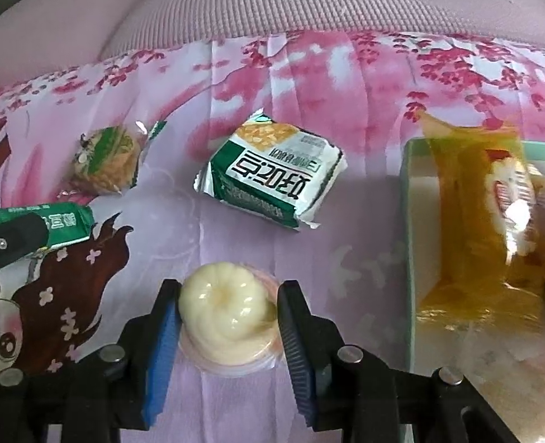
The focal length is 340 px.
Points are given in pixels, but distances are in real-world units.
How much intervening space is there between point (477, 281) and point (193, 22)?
1.210ft

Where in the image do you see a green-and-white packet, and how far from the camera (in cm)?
[269,173], 17.9 cm

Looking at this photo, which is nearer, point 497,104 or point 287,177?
point 287,177

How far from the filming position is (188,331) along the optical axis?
0.111 meters

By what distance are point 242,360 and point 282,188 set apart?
87mm

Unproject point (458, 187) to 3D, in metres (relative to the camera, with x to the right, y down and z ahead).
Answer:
(0.083, -0.013, 0.136)

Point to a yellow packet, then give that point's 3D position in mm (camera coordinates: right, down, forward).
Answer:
(470, 229), at (82, 4, 125)

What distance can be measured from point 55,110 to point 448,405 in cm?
36.8

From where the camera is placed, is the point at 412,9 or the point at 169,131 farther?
the point at 412,9

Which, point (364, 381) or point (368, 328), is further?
point (368, 328)

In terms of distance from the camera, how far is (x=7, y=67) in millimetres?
416

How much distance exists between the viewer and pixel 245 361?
4.62 inches

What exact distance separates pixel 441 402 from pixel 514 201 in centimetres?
9.5

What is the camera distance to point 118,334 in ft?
0.551

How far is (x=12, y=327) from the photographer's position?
175 millimetres

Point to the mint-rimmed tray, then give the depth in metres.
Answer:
(407, 196), 0.158 metres

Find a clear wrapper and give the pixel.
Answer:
[107,156]

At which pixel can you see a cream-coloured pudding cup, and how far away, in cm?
(225,310), 10.7 cm

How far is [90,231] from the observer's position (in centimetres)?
20.2

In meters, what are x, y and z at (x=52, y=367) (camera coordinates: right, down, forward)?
(-0.127, 0.090, 0.160)

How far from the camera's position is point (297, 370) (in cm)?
8.6

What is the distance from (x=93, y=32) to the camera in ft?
1.411
